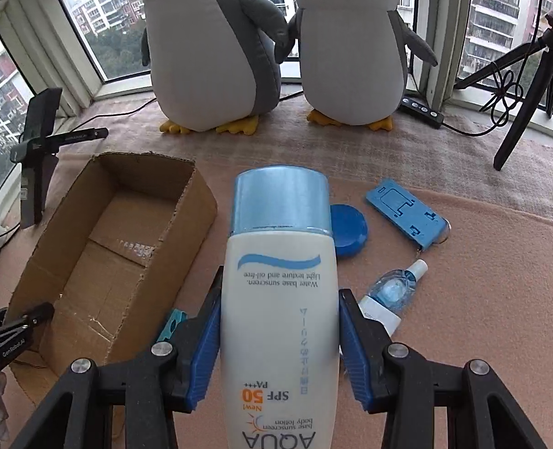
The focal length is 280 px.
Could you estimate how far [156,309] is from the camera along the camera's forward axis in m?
0.206

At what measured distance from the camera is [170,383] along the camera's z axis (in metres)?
0.067

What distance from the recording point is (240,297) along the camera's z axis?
3.95 inches

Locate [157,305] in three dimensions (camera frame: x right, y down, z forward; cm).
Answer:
(-9.5, 6.5, 20.6)

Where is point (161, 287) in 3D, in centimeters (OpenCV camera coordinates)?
(-9.1, 5.0, 20.9)

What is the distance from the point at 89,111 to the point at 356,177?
56.3 cm

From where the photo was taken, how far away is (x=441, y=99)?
298mm

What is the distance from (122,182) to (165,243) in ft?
0.548

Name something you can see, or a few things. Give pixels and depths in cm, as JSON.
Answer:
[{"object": "blue round tin", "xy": [349, 229], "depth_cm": 23.2}, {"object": "sunscreen bottle", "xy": [280, 317], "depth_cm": 9.4}]

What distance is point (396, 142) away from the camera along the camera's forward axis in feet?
0.959

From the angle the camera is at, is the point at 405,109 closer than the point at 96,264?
No

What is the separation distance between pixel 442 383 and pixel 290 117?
335 millimetres

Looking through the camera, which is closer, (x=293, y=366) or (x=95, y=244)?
(x=293, y=366)

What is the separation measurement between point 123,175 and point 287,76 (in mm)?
270

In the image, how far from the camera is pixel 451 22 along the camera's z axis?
0.671ft

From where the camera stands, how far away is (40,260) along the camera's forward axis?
0.232m

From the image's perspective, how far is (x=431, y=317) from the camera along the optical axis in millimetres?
193

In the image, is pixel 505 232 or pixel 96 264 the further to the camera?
pixel 96 264
